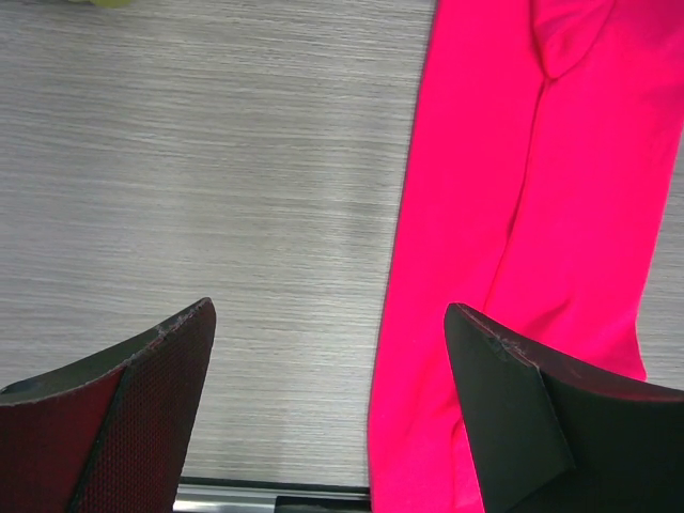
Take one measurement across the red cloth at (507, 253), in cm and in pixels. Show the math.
True size ≈ 19.9 cm
Edge pixels: (398, 237), (647, 274)
Size in pixels = √((647 - 398)² + (274 - 237)²) = 252 px
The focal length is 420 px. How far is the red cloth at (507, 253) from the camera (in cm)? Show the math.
Distance = focal length × true size / size in pixels = 420 × 19.9 / 252 = 33.2 cm
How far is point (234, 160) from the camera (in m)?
0.312
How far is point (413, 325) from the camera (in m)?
0.326
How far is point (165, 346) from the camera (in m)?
0.105
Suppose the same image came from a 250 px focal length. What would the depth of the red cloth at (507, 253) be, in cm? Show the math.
Distance = focal length × true size / size in pixels = 250 × 19.9 / 252 = 19.7 cm
